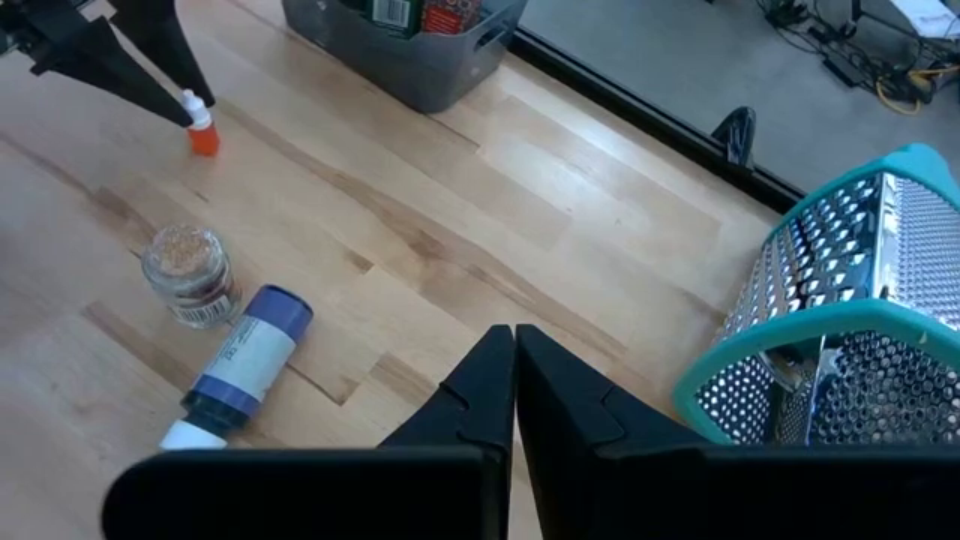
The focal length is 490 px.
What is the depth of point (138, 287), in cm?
29.4
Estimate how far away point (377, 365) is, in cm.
30.1
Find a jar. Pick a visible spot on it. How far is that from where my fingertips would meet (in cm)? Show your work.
Where the fingertips would meet: at (524, 352), depth ≈ 10.9 cm
Jar: at (185, 261), depth ≈ 24.9 cm
Ahead = object depth − fingertip depth = 24.9 − 10.9 = 14.0 cm
Right of the fingertips ≈ -16.0 cm
Down from the fingertips ≈ -2.2 cm
Distance = √(ahead² + right² + down²) = √(14.0² + (-16.0)² + (-2.2)²) = 21.4 cm
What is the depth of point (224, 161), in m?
0.351
